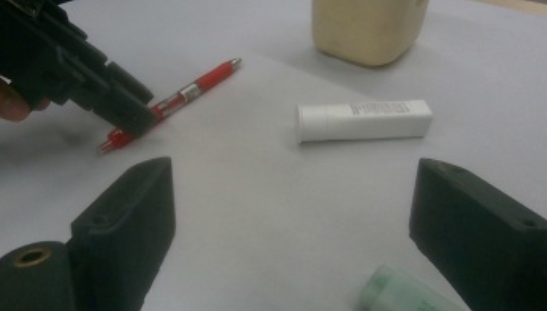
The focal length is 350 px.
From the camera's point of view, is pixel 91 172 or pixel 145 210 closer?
pixel 145 210

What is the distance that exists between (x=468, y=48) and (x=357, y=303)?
0.913 feet

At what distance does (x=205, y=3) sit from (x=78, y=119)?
0.243 metres

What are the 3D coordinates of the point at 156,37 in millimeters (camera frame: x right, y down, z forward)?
(-129, -130, 372)

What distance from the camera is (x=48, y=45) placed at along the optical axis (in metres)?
0.178

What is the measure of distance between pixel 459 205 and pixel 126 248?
7.5cm

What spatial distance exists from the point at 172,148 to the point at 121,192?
6.79 inches

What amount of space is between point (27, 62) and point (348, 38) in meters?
0.234

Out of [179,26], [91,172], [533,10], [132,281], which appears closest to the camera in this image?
[132,281]

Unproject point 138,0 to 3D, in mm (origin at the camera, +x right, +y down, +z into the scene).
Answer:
(-181, -208, 454)

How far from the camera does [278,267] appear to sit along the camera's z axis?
0.579 ft

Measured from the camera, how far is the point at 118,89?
8.75 inches

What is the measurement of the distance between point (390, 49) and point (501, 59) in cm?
10.8

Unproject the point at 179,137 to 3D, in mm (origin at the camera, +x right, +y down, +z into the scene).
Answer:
(-69, -13, 252)

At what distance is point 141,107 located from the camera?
0.233m

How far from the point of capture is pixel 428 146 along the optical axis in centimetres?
23.6

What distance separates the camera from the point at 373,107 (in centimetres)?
23.4

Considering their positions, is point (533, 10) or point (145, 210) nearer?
point (145, 210)

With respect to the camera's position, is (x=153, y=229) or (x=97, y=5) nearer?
(x=153, y=229)

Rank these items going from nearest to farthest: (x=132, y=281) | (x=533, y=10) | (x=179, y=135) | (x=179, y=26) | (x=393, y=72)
1. (x=132, y=281)
2. (x=179, y=135)
3. (x=393, y=72)
4. (x=179, y=26)
5. (x=533, y=10)

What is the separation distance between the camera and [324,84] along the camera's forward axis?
0.968 feet

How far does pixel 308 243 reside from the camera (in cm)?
18.6

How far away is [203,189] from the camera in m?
0.216
